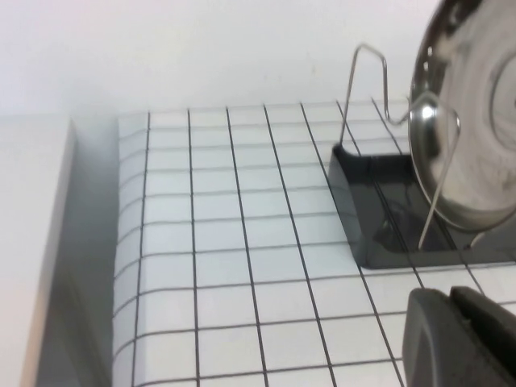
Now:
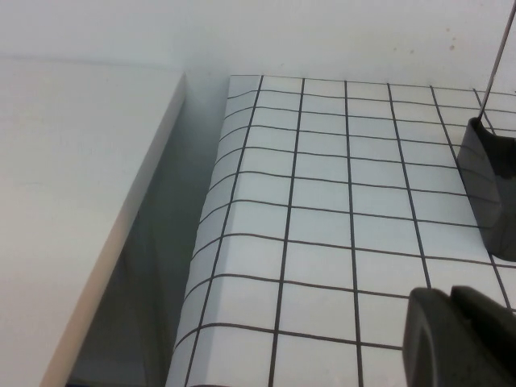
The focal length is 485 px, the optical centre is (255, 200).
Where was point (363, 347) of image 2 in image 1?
[269, 375]
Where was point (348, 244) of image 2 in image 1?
[248, 280]
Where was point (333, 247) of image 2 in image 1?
[236, 286]
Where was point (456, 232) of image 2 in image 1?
[332, 251]
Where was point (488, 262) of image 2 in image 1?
[358, 274]
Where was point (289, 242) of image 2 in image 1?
[198, 289]
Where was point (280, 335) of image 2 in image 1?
[201, 381]
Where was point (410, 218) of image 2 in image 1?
[295, 243]
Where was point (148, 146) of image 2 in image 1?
[51, 209]
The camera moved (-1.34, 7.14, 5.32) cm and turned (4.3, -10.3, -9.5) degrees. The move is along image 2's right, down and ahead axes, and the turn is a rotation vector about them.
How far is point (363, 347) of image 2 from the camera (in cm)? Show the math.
Same point in image 1: (269, 375)
Lens distortion: small
Corrected for the turn = (269, 375) rotated by (-4.3, 10.3, 9.5) degrees = (325, 428)
Disparity in y = 428 - 347 = 81 px
Pixels from centre = 428 - 200 = 228 px
Depth = (focal length * move down - pixels from centre * move ahead) / disparity = (485 * 7.14 - 228 * 5.32) / 81 = (3462.9 - 1212.96) / 81 = 2249.94 / 81 = 27.8 cm
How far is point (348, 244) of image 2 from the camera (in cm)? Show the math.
Same point in image 1: (248, 280)
Lens distortion: small
Corrected for the turn = (248, 280) rotated by (-4.3, 10.3, 9.5) degrees = (319, 324)
Disparity in y = 324 - 244 = 80 px
Pixels from centre = 324 - 200 = 124 px
Depth = (focal length * move down - pixels from centre * move ahead) / disparity = (485 * 7.14 - 124 * 5.32) / 80 = (3462.9 - 659.68) / 80 = 2803.22 / 80 = 35.0 cm
